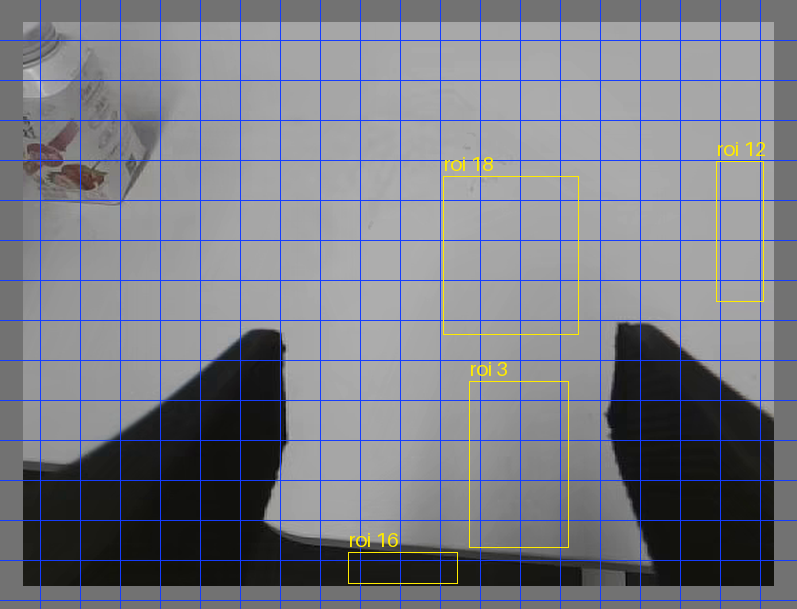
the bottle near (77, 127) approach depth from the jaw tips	292 millimetres
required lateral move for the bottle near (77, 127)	Left
